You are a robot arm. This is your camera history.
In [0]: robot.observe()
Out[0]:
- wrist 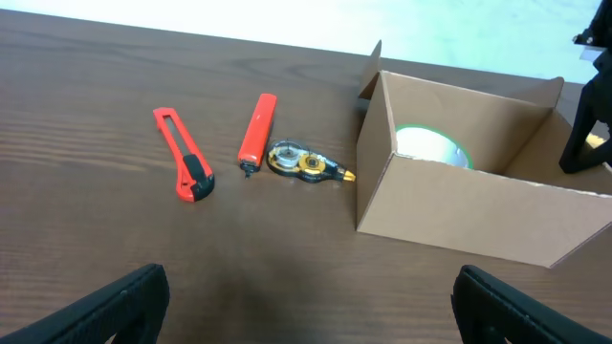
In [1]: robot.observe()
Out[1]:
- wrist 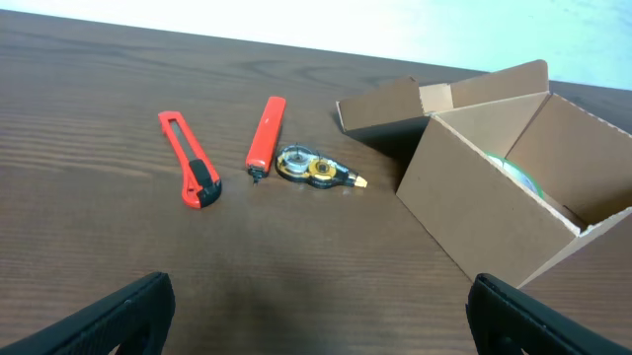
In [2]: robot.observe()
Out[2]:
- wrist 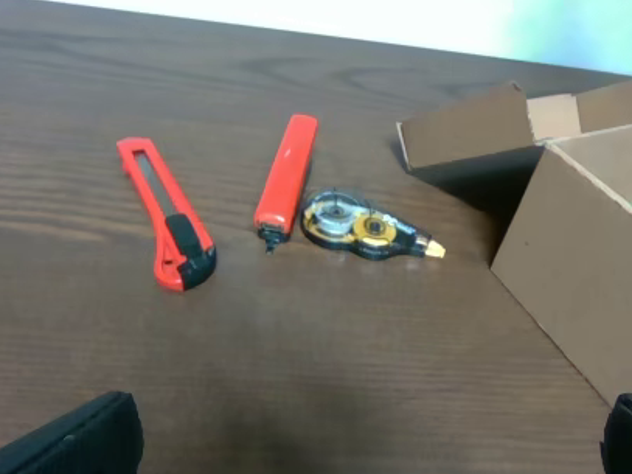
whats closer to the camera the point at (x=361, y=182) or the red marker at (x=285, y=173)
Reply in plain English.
Should be the red marker at (x=285, y=173).
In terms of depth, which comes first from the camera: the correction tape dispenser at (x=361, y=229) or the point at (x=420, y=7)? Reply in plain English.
Should be the correction tape dispenser at (x=361, y=229).
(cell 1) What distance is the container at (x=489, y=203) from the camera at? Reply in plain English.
Its depth is about 23.8 centimetres.
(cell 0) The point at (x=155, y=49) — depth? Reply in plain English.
About 48.5 centimetres.
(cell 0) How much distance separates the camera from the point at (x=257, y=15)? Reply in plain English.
Roughly 54.6 centimetres from the viewpoint.
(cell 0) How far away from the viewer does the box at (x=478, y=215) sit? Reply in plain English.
It's roughly 25.8 centimetres from the lens.
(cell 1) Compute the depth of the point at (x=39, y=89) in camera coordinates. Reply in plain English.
Depth: 37.0 centimetres.
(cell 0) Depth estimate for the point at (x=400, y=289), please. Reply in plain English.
That's 25.5 centimetres.
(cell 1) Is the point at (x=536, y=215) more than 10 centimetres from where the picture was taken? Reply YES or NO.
YES.
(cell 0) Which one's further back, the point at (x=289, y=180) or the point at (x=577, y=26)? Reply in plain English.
Farther: the point at (x=577, y=26)
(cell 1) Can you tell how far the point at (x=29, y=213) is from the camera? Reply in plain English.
Roughly 25.3 centimetres from the viewpoint.
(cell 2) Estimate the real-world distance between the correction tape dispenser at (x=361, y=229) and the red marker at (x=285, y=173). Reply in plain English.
My estimate is 6.0 centimetres.
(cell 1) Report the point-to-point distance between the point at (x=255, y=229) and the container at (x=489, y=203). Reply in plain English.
Around 18.9 centimetres.
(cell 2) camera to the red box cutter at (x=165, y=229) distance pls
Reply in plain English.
The depth is 31.1 centimetres.
